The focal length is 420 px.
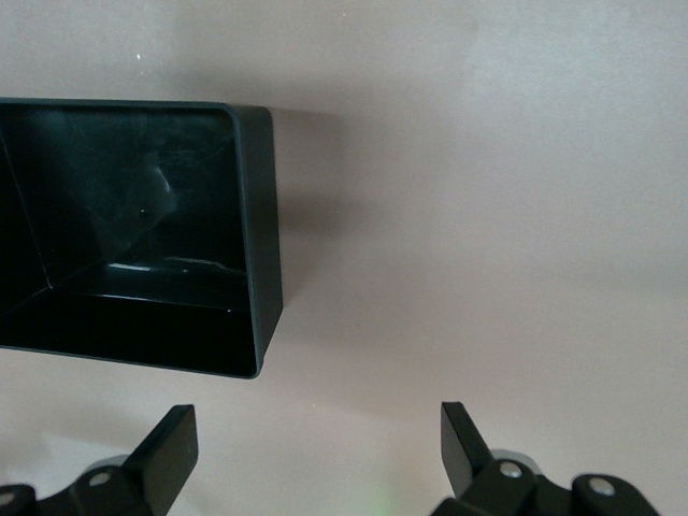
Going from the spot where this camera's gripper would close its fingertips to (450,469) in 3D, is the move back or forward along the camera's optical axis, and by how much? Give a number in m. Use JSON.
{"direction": "back", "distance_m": 0.029}

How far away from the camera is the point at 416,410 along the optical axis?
491 mm

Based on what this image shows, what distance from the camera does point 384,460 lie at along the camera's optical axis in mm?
533

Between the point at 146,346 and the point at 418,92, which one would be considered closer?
the point at 418,92

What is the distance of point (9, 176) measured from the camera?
0.443 m

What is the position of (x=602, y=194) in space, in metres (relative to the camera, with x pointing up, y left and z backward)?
(0.058, -0.224, -0.361)

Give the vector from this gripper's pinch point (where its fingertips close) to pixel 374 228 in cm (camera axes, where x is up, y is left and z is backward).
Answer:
(9.1, -3.8, -24.6)

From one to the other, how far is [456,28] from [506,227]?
17.6 centimetres

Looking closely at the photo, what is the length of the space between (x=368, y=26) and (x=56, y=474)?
2.622ft

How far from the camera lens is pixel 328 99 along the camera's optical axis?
1.213 feet

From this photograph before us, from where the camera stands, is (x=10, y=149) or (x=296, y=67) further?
(x=10, y=149)

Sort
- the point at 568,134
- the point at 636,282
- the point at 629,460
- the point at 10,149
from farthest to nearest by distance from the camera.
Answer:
the point at 629,460 > the point at 10,149 > the point at 636,282 > the point at 568,134

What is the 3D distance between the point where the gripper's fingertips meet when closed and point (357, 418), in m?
0.375

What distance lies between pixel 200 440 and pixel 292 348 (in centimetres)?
22.4

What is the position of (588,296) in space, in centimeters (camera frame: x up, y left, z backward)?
(-3.5, -23.4, -40.0)

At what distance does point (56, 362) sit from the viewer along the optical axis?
1.851 ft

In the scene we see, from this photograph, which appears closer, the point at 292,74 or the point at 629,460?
the point at 292,74

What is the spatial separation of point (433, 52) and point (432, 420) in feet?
1.296

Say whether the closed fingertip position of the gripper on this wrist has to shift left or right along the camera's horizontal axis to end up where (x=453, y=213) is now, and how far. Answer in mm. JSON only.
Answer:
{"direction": "right", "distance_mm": 111}

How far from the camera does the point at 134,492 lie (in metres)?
0.101

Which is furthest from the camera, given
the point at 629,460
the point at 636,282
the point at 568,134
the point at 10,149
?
the point at 629,460

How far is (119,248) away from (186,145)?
0.155m

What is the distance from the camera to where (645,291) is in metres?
0.389

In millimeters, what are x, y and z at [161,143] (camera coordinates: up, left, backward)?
(116, 184, -411)

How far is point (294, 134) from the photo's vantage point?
0.387m

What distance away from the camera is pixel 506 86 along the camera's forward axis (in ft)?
1.120

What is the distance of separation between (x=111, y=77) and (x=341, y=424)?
45.6 centimetres
